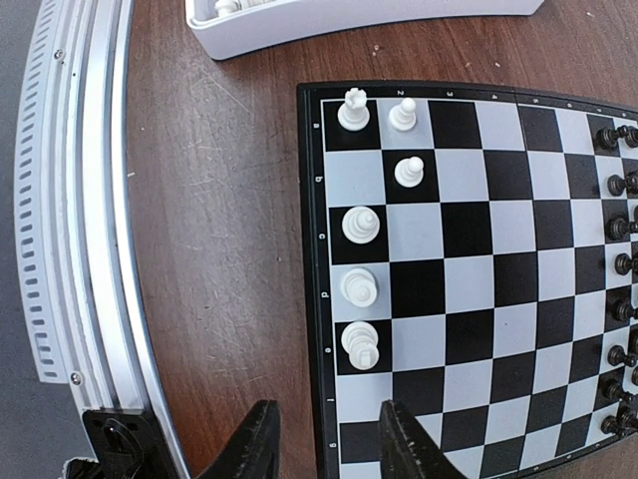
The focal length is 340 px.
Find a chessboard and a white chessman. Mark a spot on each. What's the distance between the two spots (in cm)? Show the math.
Chessboard: at (490, 269), depth ≈ 18.1 cm
White chessman: at (353, 114), depth ≈ 17.5 cm
Difference in the image plane ≈ 11.8 cm
Depth difference = 18.1 - 17.5 = 0.6 cm
Total distance = √(difference in the image plane² + depth difference²) = √(11.8² + 0.6²) = 11.8 cm
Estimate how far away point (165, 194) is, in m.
0.204
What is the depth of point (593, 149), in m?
0.182
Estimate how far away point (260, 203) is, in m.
0.202
